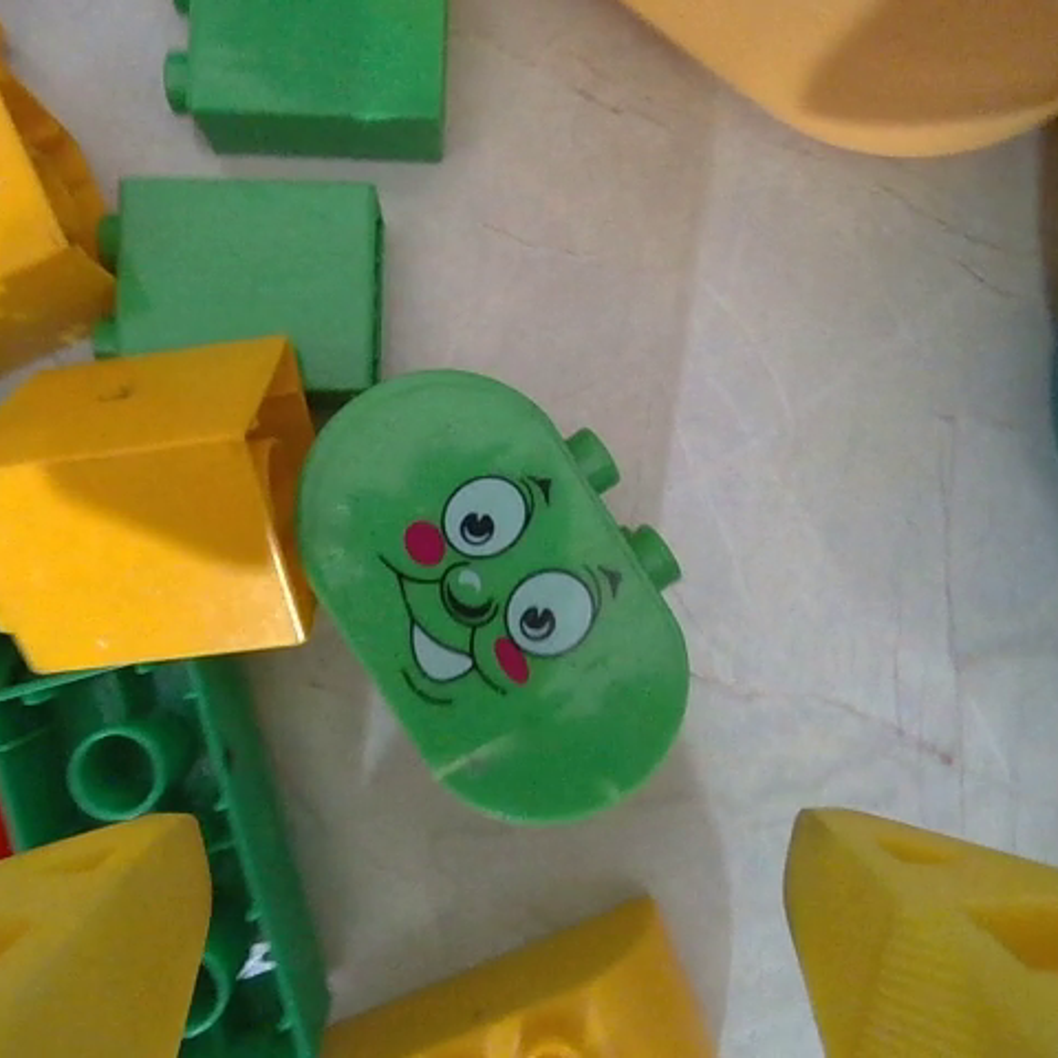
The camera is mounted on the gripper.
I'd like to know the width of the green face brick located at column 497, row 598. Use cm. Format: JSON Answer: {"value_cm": 3.8}
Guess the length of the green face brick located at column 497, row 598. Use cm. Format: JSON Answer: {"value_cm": 6.2}
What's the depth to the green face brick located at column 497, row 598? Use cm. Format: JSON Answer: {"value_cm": 11.2}
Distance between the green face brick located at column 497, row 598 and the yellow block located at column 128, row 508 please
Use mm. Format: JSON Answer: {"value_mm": 46}
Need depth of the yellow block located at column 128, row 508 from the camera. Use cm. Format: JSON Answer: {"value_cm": 10.2}
